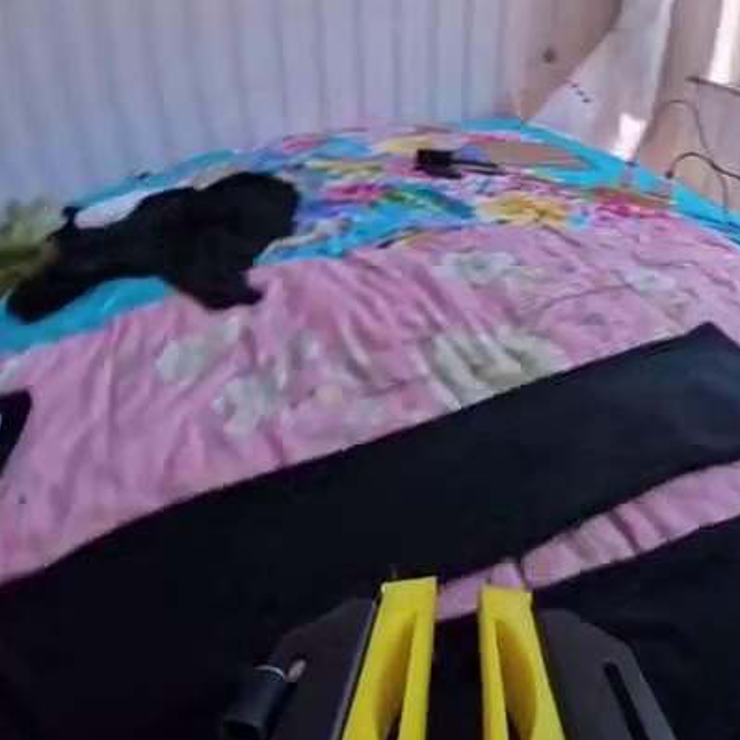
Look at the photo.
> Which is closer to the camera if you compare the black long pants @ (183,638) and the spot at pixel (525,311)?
The black long pants @ (183,638), it seems.
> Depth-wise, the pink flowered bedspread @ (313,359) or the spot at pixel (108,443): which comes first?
The spot at pixel (108,443) is the nearer one.
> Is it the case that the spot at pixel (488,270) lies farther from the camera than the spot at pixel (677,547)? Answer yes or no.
yes
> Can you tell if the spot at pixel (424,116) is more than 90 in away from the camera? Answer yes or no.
no
